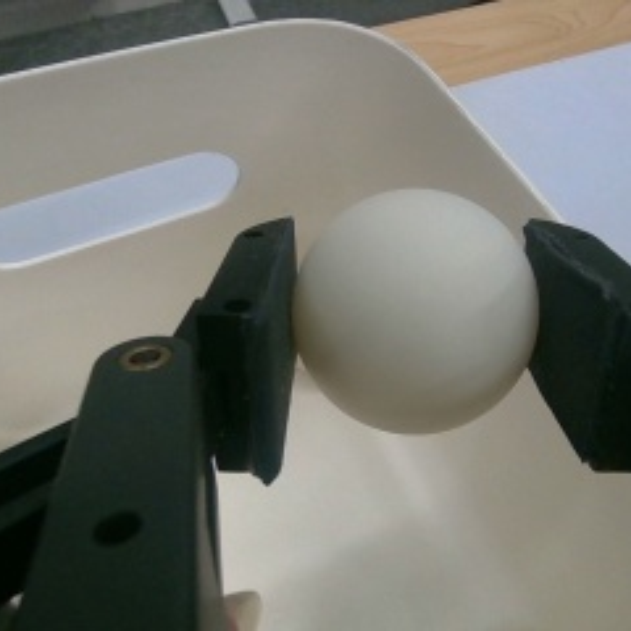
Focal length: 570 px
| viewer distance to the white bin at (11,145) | 15 centimetres |
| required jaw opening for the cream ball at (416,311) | 4 centimetres |
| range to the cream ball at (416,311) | 10 centimetres |
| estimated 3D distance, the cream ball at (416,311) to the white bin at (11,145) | 12 centimetres |
